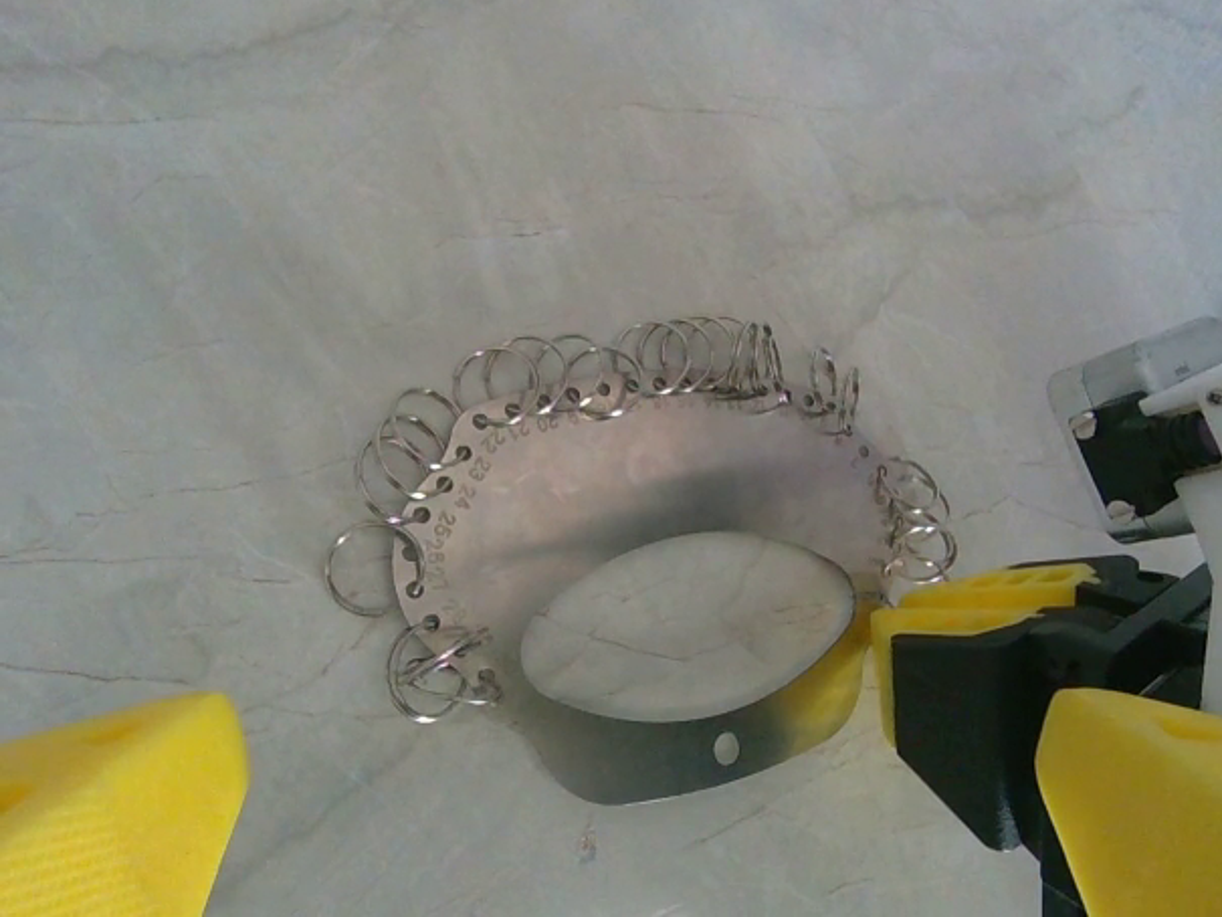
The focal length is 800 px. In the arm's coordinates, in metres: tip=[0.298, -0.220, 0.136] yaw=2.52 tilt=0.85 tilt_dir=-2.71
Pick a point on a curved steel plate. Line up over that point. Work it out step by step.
Curved steel plate: at (606, 483)
Where the gripper would land: (402, 690)
Gap right in the picture ≈ 0.053 m
Gap up in the picture ≈ 0.055 m
Picture right, in the arm's axes = (cos(yaw), sin(yaw)) = (cos(2.52), sin(2.52)) = (-0.813, 0.582)
Picture up, in the arm's axes = (-sin(yaw), cos(yaw)) = (-0.582, -0.813)
Move = gap right × picture right + gap up × picture up = 0.053 × (-0.813, 0.582) + 0.055 × (-0.582, -0.813) = (-0.075, -0.014) m
New position = tip + move = (0.298, -0.220) + (-0.075, -0.014) = (0.223, -0.234) m
Distance to move = √((-0.075)² + (-0.014)²) = 0.076 m
Lined up already (within 0.02 m)? 0.076 ≥ 0.02, so no
